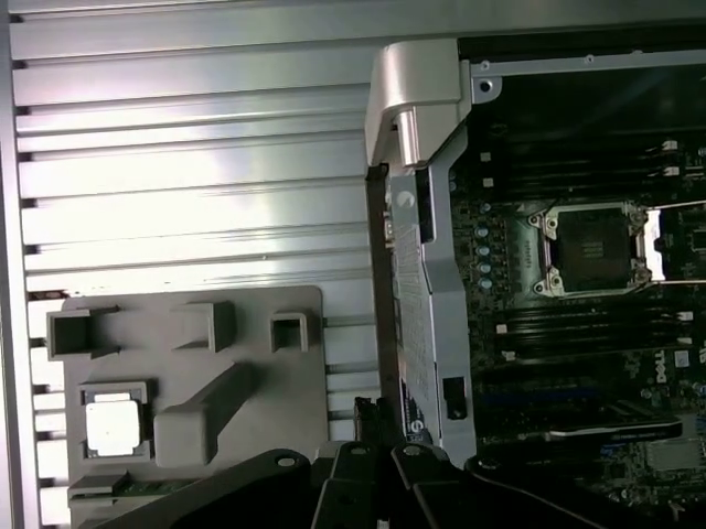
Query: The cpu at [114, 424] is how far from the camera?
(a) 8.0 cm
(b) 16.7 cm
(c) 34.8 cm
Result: (c)
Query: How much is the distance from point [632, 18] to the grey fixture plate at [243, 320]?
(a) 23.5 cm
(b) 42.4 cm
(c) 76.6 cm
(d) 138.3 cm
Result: (b)
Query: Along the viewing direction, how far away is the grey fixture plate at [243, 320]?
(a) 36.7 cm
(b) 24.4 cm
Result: (a)
